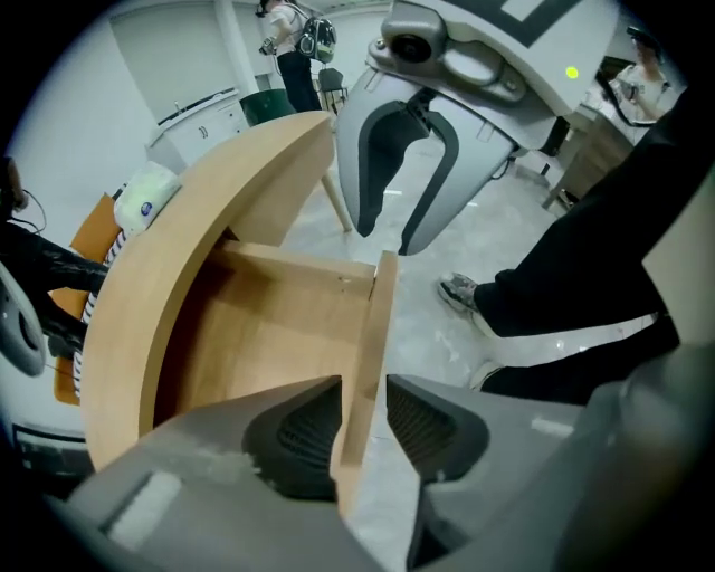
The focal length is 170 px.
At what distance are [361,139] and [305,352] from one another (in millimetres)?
186

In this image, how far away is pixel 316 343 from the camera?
0.557 feet

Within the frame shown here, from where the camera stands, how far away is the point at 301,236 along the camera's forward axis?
0.740 metres

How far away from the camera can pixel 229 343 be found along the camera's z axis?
6.87 inches

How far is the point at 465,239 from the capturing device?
2.176 feet

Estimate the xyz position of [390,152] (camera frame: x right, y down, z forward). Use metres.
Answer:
(0.022, -0.103, 0.105)

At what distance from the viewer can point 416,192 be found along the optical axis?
82.8cm

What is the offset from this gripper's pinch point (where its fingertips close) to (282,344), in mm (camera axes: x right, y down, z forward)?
(-95, 7, 60)

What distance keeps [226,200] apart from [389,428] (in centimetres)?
59.7

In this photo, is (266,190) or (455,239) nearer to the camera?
(266,190)

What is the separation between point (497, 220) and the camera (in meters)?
0.697

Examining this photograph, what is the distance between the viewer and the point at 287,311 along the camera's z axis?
185 mm

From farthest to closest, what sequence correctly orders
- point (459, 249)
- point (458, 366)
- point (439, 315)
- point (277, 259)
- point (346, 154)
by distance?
point (459, 249) > point (439, 315) > point (458, 366) > point (277, 259) > point (346, 154)

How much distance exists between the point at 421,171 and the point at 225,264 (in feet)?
3.866

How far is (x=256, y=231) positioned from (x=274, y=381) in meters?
0.199

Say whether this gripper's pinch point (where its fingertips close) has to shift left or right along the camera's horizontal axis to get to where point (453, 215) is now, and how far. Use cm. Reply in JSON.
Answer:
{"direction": "right", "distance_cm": 4.7}

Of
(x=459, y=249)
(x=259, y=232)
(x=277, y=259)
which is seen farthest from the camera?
(x=459, y=249)

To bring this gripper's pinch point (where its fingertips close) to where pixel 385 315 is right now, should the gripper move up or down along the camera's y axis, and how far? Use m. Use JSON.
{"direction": "up", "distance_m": 0.033}

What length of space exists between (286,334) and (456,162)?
0.683 ft

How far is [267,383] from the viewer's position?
0.151m

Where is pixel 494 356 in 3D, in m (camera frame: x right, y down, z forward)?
(0.451, 0.230, 0.463)

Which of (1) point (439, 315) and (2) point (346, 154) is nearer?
(2) point (346, 154)

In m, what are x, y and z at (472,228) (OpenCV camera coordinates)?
(0.520, -0.288, 0.686)

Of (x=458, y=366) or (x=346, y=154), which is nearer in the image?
(x=346, y=154)

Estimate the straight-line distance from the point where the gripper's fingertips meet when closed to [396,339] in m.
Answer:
0.439

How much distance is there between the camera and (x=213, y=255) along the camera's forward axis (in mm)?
174

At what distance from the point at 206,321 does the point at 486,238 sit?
0.965m
